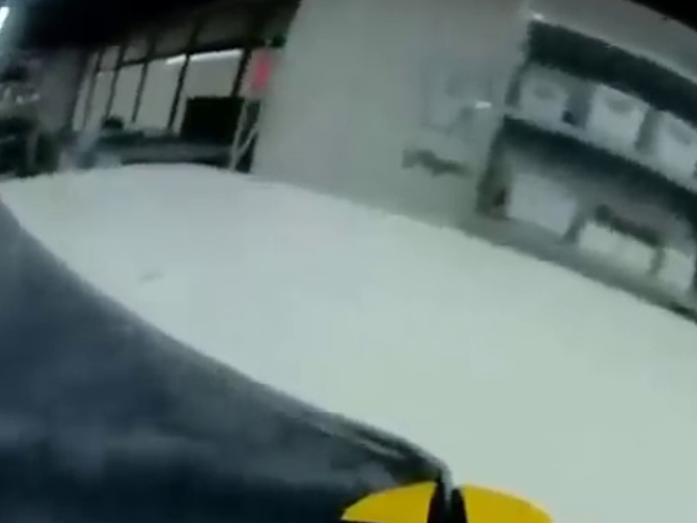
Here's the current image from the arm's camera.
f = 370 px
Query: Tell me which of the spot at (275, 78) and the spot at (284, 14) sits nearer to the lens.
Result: The spot at (275, 78).
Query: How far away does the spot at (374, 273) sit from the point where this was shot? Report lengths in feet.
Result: 1.1 ft.
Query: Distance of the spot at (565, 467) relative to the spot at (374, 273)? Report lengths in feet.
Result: 0.8 ft.
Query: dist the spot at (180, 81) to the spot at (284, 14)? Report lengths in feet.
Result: 4.8 ft.
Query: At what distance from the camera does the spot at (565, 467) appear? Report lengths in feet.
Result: 0.4 ft.
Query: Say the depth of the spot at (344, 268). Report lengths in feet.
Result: 1.1 ft.
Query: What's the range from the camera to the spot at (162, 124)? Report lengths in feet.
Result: 12.9 ft.
